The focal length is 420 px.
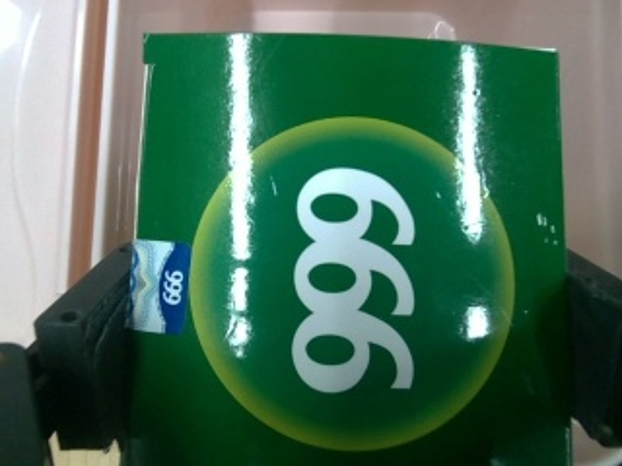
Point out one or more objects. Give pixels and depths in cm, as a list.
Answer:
- glossy green box (345, 253): 7.4 cm

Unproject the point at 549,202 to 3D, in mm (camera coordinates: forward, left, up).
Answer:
(76, -42, 5)

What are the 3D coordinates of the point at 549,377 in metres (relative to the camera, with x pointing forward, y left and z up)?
(0.075, -0.041, -0.025)

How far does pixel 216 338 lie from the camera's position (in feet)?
0.24

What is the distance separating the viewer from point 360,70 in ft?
0.25

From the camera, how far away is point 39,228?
0.757 ft

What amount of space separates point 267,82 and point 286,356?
48 mm

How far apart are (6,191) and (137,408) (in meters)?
0.22

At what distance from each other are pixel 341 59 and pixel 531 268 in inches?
1.97

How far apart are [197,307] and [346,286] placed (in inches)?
1.04

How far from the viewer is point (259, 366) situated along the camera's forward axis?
0.07 meters

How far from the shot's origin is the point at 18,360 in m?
0.06

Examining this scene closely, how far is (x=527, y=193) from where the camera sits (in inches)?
3.00

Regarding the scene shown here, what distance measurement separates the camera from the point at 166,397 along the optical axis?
2.85 inches

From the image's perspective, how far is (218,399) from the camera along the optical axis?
72 millimetres
